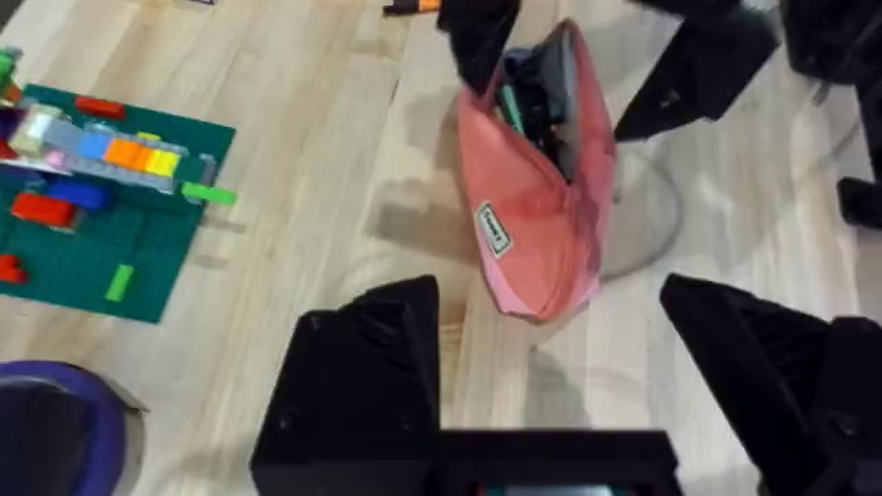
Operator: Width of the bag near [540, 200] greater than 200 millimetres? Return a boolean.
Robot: false
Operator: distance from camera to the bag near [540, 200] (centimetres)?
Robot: The range from the camera to the bag near [540, 200] is 30.5 centimetres.
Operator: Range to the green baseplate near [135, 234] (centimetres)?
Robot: From where the picture was taken, the green baseplate near [135, 234] is about 34.8 centimetres away.
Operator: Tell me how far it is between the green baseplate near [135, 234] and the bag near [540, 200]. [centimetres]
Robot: The segment joining the green baseplate near [135, 234] and the bag near [540, 200] has a length of 27.6 centimetres.
